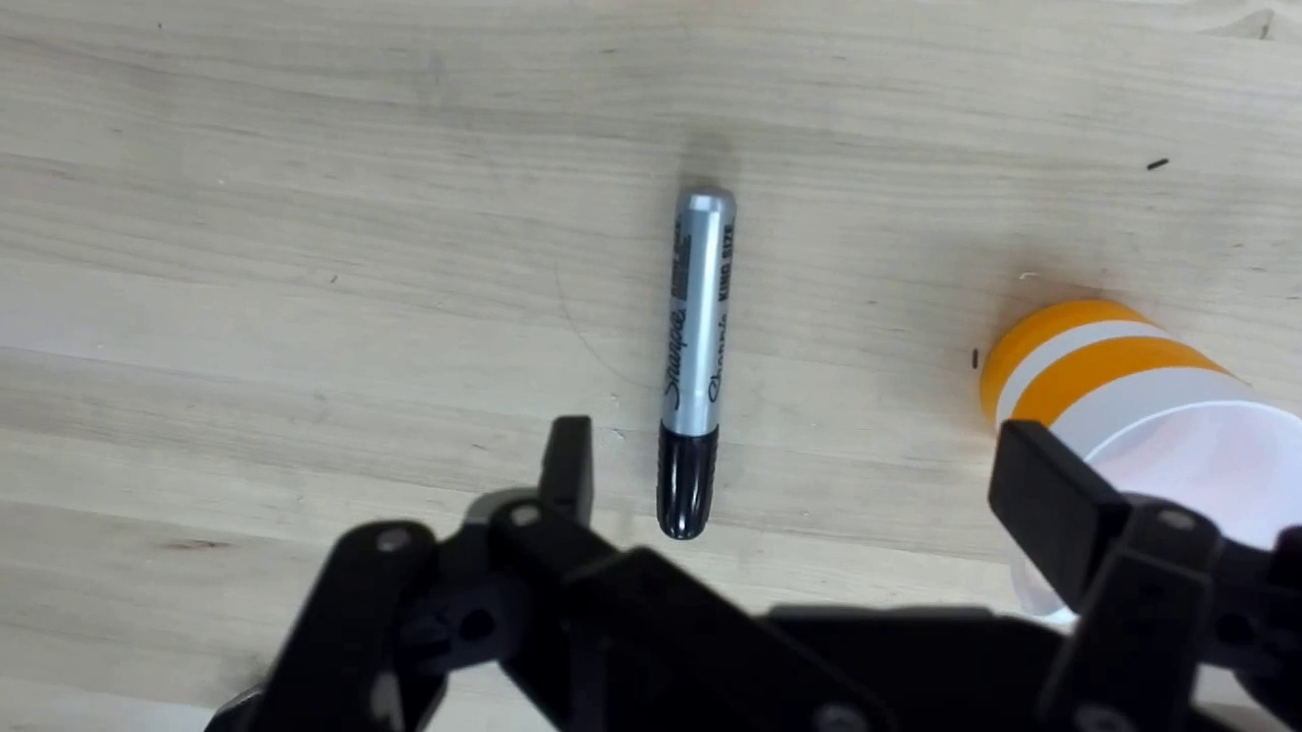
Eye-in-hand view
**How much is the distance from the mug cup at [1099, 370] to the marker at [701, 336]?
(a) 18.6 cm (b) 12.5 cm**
(b) 12.5 cm

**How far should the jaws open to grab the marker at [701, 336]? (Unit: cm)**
2.0 cm

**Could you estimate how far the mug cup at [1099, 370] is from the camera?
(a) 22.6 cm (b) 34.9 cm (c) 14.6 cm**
(a) 22.6 cm

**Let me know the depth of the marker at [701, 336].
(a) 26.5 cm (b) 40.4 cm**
(a) 26.5 cm

